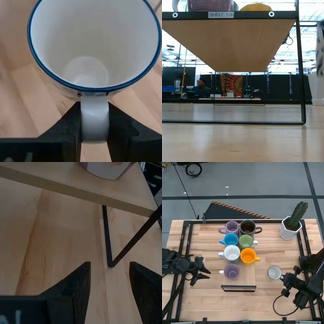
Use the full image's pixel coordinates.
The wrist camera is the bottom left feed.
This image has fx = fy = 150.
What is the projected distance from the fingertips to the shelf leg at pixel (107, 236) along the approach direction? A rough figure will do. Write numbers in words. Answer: Two hundred twenty-two millimetres.
